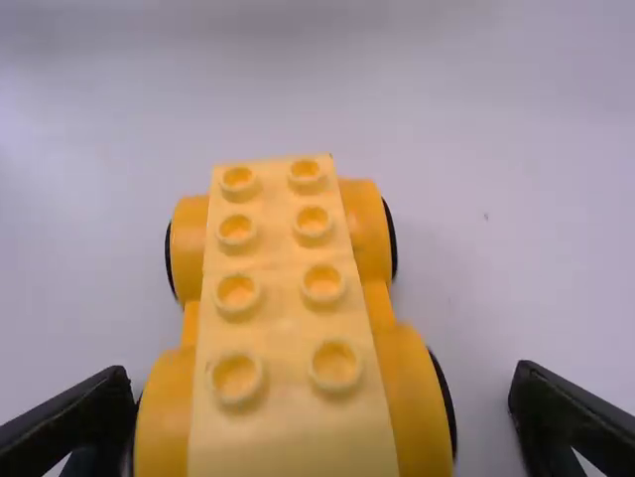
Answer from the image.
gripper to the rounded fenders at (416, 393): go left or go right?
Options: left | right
right
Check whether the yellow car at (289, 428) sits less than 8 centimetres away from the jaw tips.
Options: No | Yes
Yes
